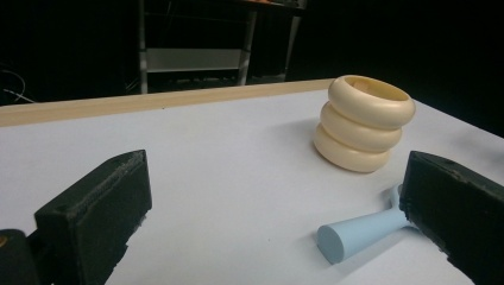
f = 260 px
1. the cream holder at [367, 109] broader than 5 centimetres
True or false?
true
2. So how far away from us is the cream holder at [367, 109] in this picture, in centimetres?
From the lens, the cream holder at [367, 109] is about 28.3 centimetres away.
